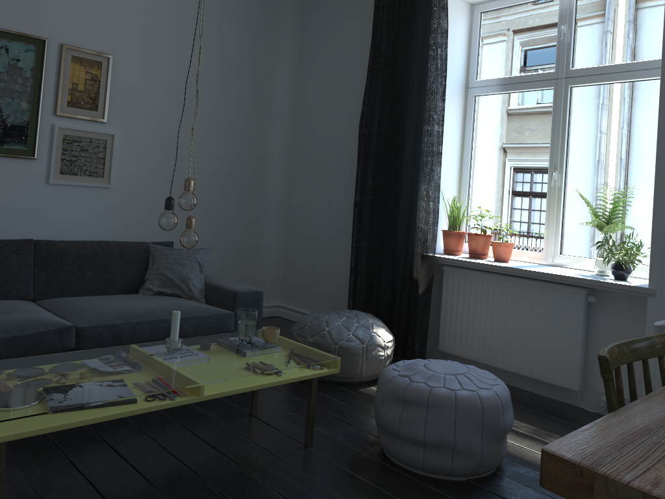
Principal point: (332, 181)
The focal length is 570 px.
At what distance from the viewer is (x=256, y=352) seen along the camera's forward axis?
10655 millimetres

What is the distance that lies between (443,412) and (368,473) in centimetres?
40

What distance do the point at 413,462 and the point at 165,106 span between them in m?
3.19

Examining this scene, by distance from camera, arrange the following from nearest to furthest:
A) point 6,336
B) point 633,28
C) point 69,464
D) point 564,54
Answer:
1. point 69,464
2. point 6,336
3. point 633,28
4. point 564,54

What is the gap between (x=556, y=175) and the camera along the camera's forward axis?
3.94 meters

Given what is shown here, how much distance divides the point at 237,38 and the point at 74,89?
146cm

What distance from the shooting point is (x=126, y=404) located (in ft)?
6.37

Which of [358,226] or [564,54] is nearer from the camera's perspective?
[564,54]

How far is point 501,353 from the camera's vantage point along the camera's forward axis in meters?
3.66

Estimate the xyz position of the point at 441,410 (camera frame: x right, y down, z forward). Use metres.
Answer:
(0.44, 0.93, 2.32)

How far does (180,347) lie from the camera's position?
2.46 metres

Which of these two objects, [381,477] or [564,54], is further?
[564,54]

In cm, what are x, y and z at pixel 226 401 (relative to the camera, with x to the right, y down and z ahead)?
(-56, 116, 302)

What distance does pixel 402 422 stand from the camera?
2385 mm

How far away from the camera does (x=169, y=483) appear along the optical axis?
214 cm

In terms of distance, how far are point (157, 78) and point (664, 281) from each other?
3644 millimetres

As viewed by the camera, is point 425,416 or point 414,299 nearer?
point 425,416

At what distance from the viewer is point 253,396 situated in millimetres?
2850

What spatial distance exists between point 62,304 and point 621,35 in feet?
12.7

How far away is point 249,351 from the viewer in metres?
10.6

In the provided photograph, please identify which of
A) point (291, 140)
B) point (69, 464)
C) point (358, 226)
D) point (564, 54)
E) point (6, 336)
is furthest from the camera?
point (291, 140)

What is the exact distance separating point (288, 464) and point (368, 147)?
100 inches

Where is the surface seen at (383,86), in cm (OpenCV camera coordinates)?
(39, -73, 436)
